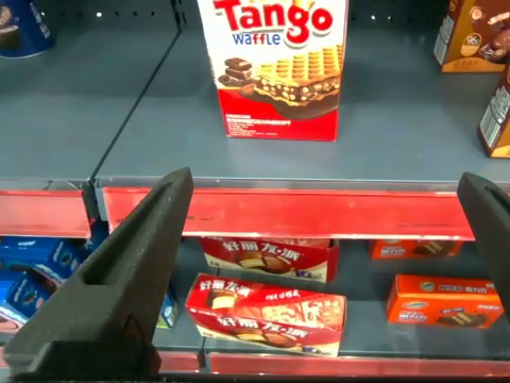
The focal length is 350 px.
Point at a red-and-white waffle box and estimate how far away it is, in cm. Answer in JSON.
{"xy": [291, 259], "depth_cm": 65.5}
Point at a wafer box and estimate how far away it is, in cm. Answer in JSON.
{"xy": [457, 302], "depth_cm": 59.5}
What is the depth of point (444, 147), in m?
0.33
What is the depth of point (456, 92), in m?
0.39
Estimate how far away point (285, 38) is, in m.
0.27
